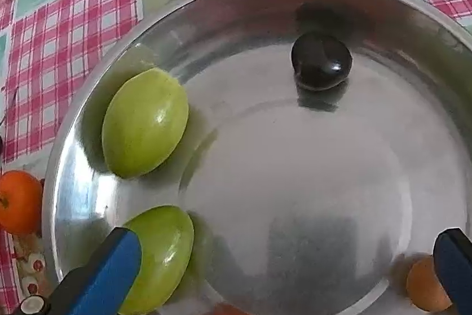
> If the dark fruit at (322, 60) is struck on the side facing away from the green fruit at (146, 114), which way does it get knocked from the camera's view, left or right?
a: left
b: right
a: left
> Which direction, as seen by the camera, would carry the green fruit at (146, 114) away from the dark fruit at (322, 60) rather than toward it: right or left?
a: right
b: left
b: left
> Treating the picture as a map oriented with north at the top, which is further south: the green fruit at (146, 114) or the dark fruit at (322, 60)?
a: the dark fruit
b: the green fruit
b: the green fruit
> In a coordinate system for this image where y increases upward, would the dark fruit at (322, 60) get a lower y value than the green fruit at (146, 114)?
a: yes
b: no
b: no
